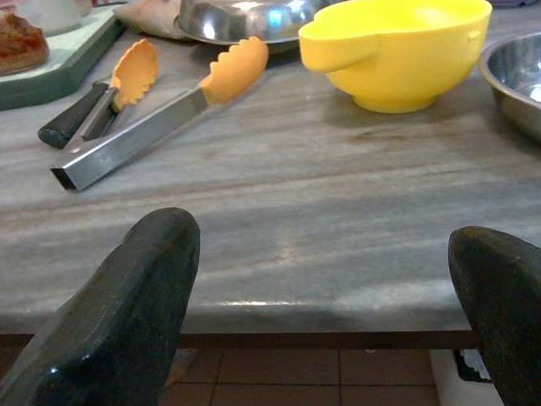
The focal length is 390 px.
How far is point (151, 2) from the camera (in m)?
0.463
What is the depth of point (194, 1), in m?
0.352
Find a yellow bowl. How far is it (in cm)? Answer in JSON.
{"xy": [399, 48], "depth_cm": 20.7}
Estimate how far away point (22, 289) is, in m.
0.157
